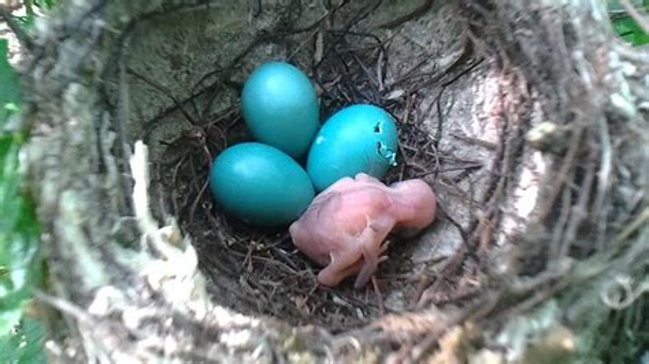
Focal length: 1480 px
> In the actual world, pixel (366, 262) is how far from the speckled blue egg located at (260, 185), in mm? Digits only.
32
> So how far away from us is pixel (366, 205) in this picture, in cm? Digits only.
36.1
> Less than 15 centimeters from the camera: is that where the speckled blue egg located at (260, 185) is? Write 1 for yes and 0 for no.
0
